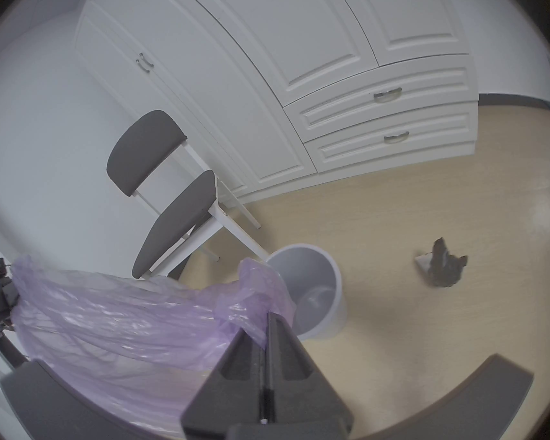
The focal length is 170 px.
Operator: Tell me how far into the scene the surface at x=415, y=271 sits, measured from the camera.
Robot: 40.5 cm
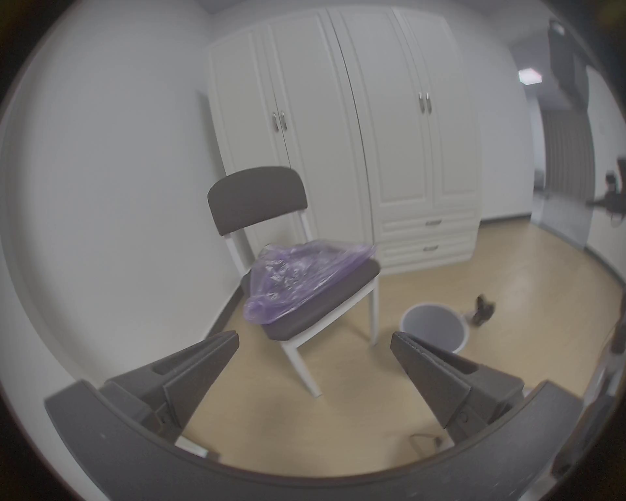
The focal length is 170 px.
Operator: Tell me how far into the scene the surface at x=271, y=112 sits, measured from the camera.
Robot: 72.6 cm
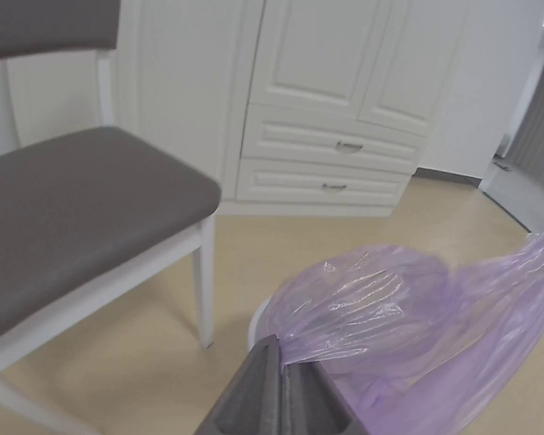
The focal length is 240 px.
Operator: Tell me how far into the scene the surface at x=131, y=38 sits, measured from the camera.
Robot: 52.4 cm
